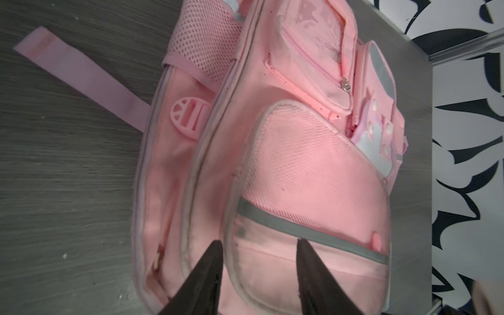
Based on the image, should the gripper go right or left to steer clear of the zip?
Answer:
left
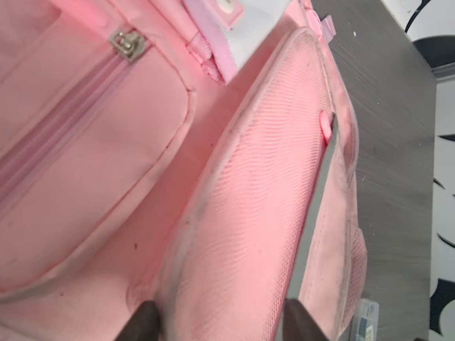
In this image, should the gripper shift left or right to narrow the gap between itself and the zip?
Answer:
left
